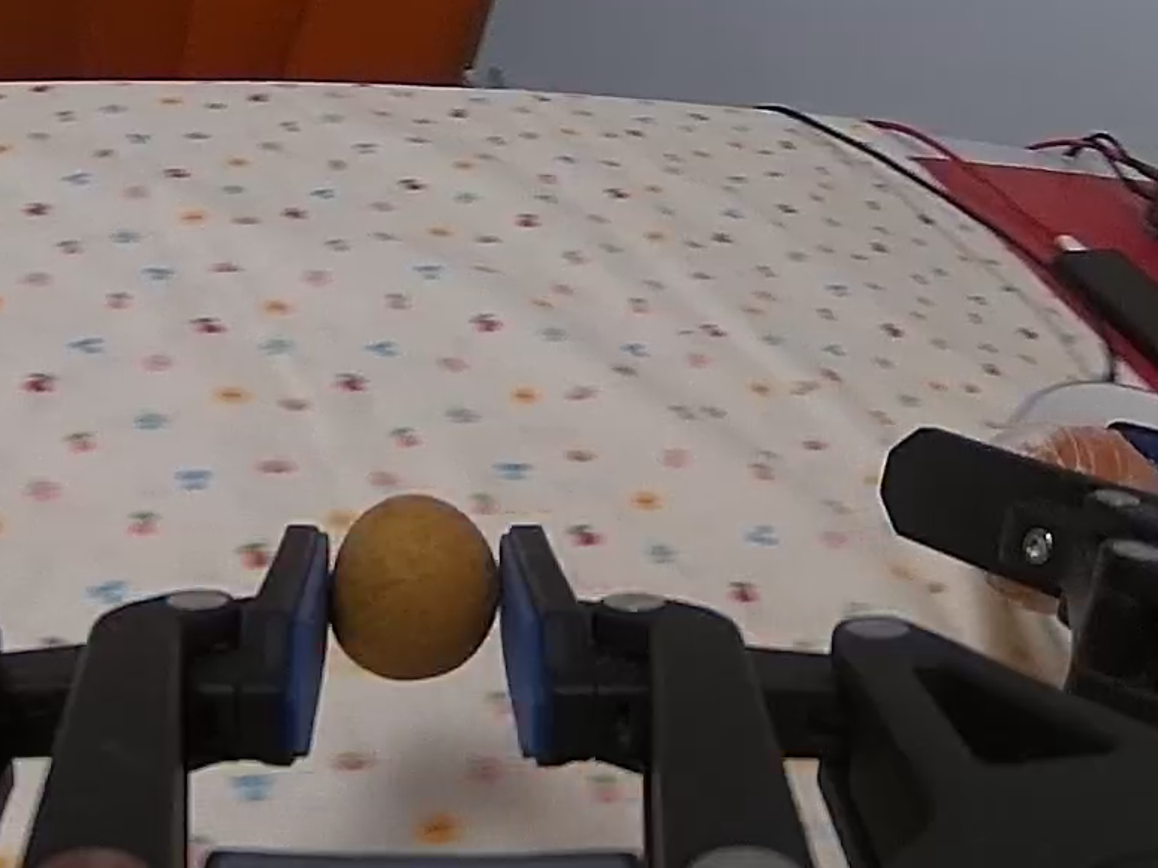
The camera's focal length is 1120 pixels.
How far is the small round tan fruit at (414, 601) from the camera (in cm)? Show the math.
True span ≈ 2.5 cm
Opposite edges: (414, 496), (414, 678)
Apparent span = 678 − 496 = 182 px
Distance = focal length × true span ÷ apparent span = 1120 × 2.5 ÷ 182 = 15.4 cm
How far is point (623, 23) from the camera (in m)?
1.677
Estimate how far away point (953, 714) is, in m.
0.084
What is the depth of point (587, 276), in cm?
39.6
